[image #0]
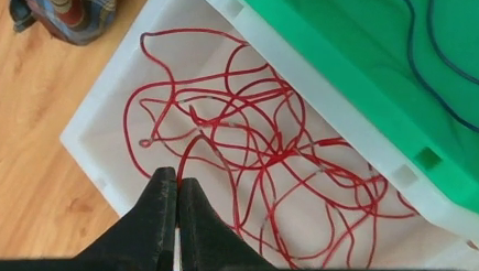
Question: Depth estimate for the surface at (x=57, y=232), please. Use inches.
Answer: It's 14.7 inches away.

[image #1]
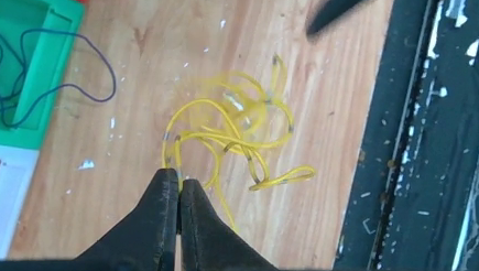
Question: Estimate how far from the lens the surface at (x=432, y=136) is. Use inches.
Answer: That's 17.0 inches.

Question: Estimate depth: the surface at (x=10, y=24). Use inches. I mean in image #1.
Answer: 14.8 inches or so.

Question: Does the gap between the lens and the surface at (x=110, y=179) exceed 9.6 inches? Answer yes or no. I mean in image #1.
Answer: Yes

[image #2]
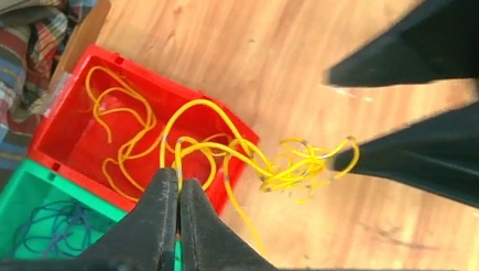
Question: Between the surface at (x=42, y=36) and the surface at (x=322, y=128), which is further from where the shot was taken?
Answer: The surface at (x=322, y=128) is further.

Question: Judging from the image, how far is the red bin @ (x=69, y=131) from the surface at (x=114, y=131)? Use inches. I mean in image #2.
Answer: About 1.9 inches, straight-line.

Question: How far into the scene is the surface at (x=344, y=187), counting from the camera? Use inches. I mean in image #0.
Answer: The surface at (x=344, y=187) sits about 10.2 inches away.

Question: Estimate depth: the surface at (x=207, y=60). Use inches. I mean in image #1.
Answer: I'd estimate 15.9 inches.

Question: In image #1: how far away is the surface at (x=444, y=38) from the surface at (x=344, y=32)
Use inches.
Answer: I get 3.4 inches.

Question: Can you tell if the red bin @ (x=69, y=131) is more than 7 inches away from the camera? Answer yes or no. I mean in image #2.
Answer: Yes

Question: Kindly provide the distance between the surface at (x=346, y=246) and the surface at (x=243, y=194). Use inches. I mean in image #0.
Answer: Approximately 2.5 inches.

